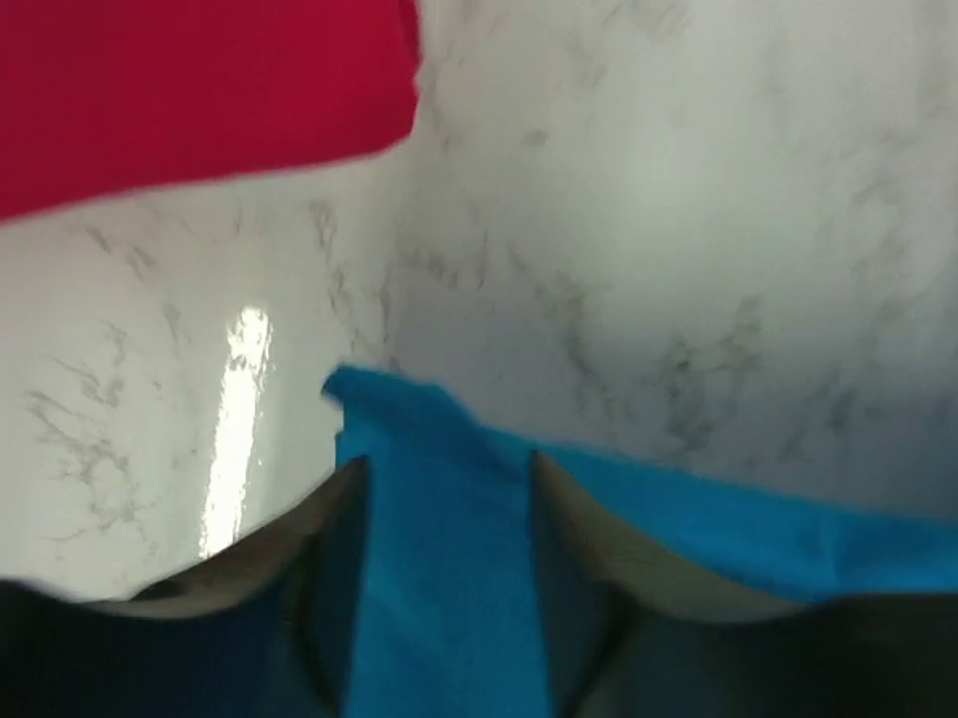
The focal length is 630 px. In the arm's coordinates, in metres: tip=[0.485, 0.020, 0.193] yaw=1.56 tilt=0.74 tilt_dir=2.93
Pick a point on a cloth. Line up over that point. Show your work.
Cloth: at (68, 103)
Going straight down, the gripper lands at: (391, 374)
Gap right in the picture ≈ -0.107 m
Gap up in the picture ≈ 0.102 m
Picture right, in the arm's axes = (cos(yaw), sin(yaw)) = (cos(1.56), sin(1.56)) = (0.011, 1.000)
Picture up, in the arm's axes = (-sin(yaw), cos(yaw)) = (-1.000, 0.011)
Move = gap right * picture right + gap up * picture up = -0.107 * (0.011, 1.000) + 0.102 * (-1.000, 0.011) = (-0.103, -0.106) m
Goal = tip + move = (0.485, 0.020) + (-0.103, -0.106) = (0.382, -0.086) m
Distance to move = sqrt((-0.103)^2 + (-0.106)^2) = 0.148 m
Lined up before moving (within 0.02 m)? 0.148 >= 0.02, so no
